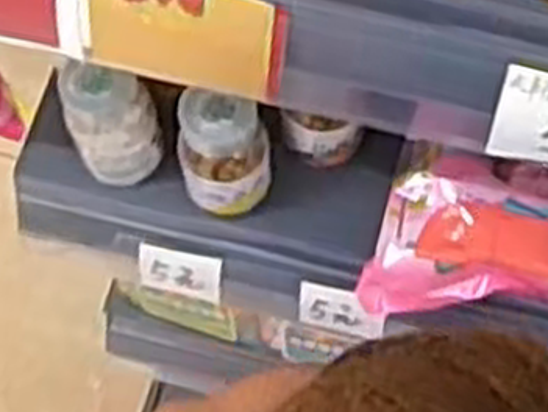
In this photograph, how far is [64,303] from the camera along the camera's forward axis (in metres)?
1.281

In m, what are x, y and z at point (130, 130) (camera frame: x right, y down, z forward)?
(-0.070, -0.037, 0.611)

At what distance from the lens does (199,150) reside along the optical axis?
60.3 centimetres

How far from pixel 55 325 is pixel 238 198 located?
683 millimetres

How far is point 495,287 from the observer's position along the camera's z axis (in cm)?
58.9

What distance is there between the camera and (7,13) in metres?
0.427

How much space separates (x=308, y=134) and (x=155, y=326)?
285 mm

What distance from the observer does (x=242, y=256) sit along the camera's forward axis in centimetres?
68.4

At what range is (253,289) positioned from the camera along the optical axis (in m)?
0.689

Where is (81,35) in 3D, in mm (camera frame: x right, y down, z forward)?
(-65, -58, 428)

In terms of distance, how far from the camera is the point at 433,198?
59.1 centimetres

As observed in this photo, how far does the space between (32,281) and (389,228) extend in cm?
77.1

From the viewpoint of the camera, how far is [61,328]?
1.264 metres

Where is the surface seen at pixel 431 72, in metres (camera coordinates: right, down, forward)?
(0.077, -0.065, 0.605)

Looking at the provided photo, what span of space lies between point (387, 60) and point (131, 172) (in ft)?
0.473

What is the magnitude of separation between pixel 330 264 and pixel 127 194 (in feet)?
0.385

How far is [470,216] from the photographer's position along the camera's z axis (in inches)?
23.16

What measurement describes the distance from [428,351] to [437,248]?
9.79 inches
